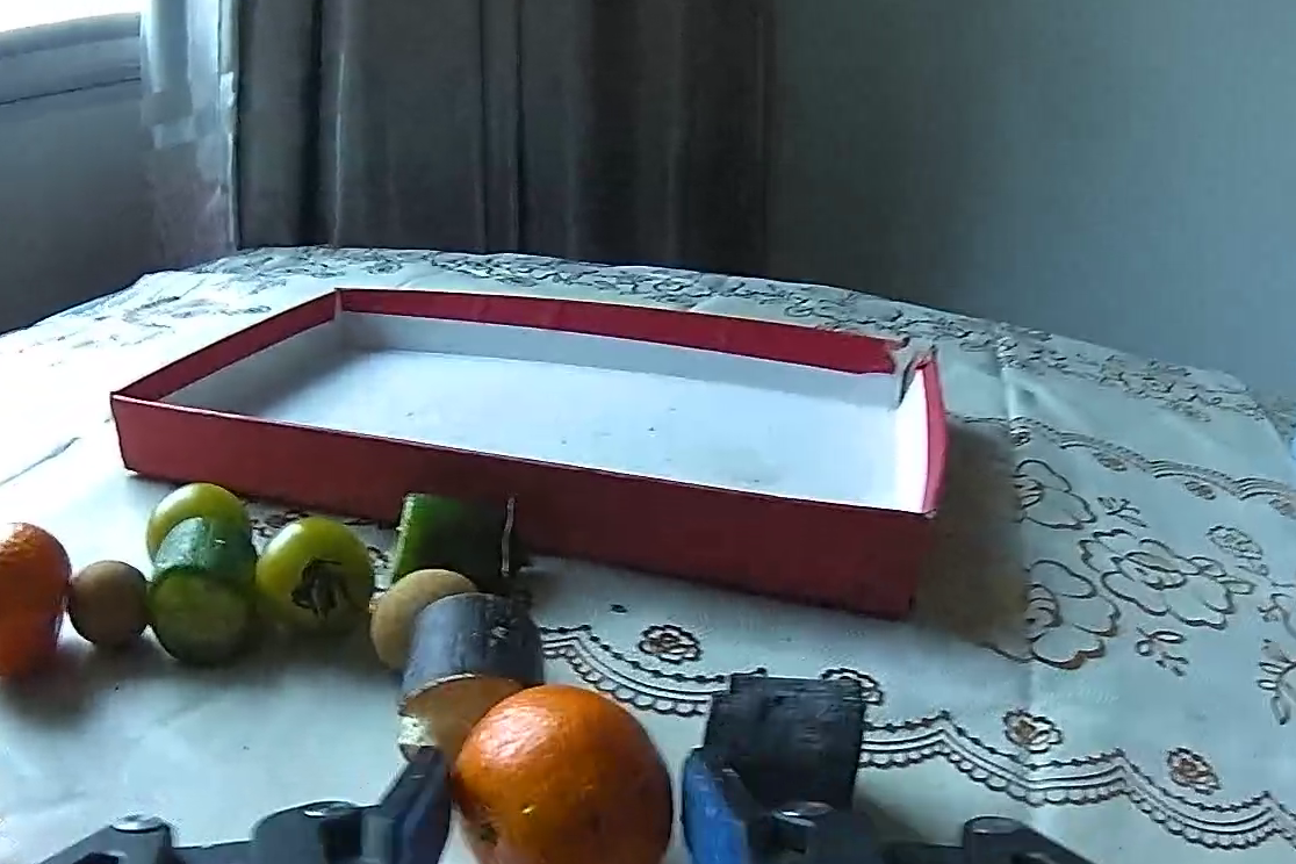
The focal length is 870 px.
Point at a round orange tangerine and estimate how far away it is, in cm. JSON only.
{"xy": [563, 796], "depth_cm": 12.9}
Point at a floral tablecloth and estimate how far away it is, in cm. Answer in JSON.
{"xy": [1156, 671], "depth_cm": 22.6}
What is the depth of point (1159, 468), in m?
0.364
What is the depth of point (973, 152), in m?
1.008
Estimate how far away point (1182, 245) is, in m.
0.837
